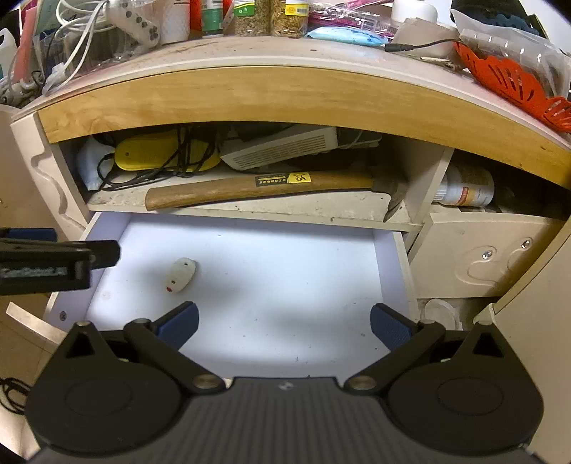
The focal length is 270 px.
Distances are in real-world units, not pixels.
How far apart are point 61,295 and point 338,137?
0.39 m

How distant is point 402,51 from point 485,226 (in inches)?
9.73

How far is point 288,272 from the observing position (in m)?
0.34

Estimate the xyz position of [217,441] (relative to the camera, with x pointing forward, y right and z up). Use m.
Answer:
(0.037, -0.012, -0.036)

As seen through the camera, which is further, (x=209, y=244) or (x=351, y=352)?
(x=209, y=244)

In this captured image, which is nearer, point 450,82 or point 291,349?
point 450,82

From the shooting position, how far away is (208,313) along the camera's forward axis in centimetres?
30.2

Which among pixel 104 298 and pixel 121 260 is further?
pixel 121 260

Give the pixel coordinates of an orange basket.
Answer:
(510, 83)

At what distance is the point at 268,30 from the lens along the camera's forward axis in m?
0.31

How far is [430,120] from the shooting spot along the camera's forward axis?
0.18 metres

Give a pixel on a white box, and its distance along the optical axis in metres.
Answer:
(281, 148), 0.300 metres

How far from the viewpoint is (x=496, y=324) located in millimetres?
285

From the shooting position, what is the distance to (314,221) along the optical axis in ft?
0.97

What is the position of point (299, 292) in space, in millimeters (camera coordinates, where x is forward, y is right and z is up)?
(324, 18, -62)

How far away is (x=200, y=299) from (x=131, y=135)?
251 mm

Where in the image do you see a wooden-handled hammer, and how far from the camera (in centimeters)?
(257, 187), 28.8 centimeters

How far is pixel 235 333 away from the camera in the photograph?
0.944ft

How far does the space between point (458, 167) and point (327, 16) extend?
311mm

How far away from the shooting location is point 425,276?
319 mm
